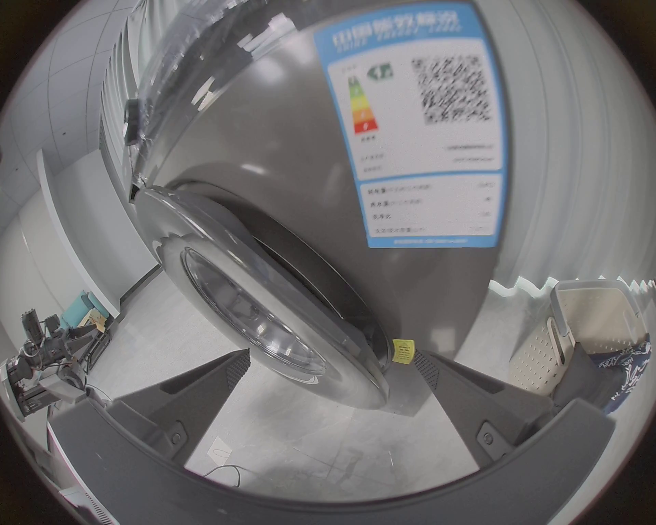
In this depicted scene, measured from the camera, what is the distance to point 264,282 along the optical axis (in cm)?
8.6

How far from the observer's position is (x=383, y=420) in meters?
0.42

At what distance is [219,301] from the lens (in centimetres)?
35.9

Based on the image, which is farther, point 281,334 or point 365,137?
point 281,334

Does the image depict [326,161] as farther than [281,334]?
No

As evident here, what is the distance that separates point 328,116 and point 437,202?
0.190 feet

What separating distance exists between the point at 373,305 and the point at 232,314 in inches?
15.00

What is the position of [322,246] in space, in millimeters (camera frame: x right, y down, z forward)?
(-3, -9, 107)

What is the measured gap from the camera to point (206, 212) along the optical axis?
3.71 inches

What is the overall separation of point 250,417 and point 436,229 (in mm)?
821

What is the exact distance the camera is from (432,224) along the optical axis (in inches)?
2.81

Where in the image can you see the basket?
(594, 319)

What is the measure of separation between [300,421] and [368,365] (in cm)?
60.3

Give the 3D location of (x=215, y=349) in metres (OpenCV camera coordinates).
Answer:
(-0.628, 0.492, 0.830)

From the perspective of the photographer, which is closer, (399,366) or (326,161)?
(326,161)

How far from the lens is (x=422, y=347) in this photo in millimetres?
129

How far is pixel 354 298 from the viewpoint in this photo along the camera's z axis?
124mm

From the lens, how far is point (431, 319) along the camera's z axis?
0.348 feet
